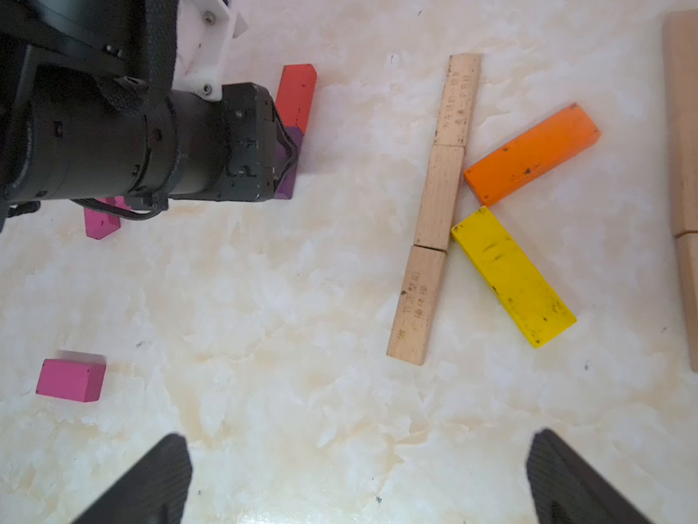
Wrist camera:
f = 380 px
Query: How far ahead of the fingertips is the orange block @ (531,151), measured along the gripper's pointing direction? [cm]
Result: 20.5 centimeters
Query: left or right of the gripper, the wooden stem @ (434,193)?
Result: right
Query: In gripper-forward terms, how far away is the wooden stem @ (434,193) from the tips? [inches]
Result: 8.0 inches
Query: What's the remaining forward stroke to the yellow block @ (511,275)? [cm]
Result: 15.3 centimeters
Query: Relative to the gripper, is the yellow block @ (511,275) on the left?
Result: no
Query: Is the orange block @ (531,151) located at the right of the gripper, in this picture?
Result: yes
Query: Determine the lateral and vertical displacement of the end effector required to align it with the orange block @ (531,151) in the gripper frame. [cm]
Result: right: 12.6 centimeters, up: 2.0 centimeters
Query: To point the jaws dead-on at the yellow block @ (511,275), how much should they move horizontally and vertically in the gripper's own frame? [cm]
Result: right: 10.4 centimeters, down: 4.4 centimeters
